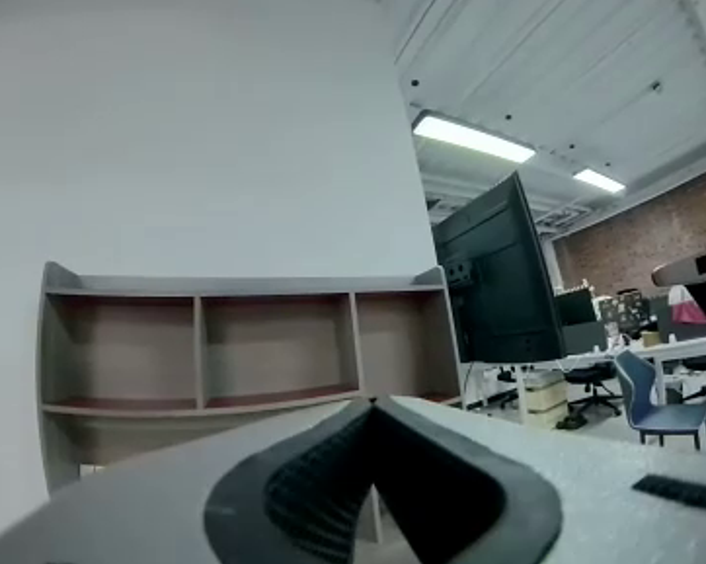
Query: Is pixel (348, 174) farther from the camera than pixel (123, 457), or is it the other way around?
[A] pixel (348, 174)
[B] pixel (123, 457)
Result: [A] pixel (348, 174)
Query: What's the range from the camera to pixel (141, 340)?
[A] 56.9cm
[B] 103.3cm
Result: [A] 56.9cm
Query: Estimate the camera's range to the hutch located at (246, 344).
[A] 120.9cm
[B] 223.0cm
[C] 65.5cm
Result: [C] 65.5cm
Query: What is the true 3D distance from the hutch located at (246, 344) to pixel (348, 174)?
[A] 31.2cm
[B] 99.0cm
[C] 17.5cm
[D] 55.6cm
Result: [D] 55.6cm
